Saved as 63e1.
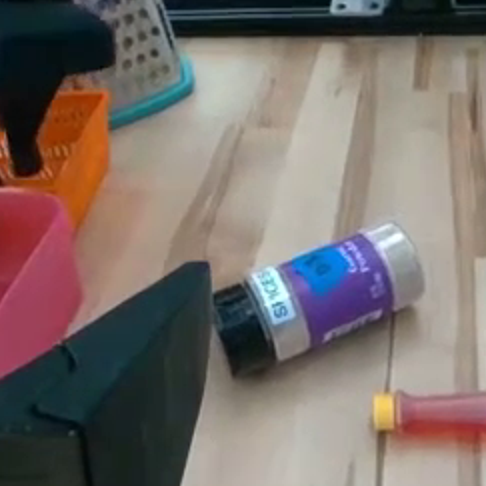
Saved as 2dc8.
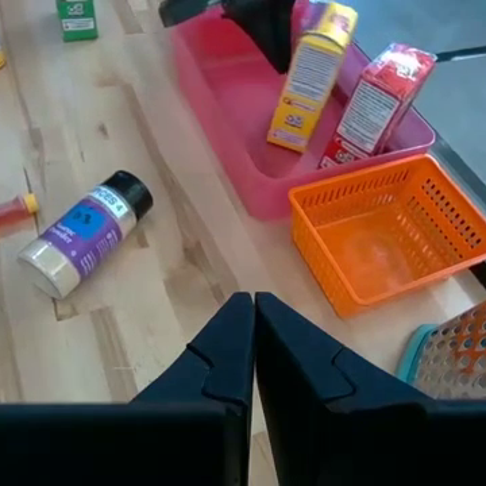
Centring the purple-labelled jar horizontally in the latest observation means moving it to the right.
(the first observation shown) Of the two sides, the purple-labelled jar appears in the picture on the right.
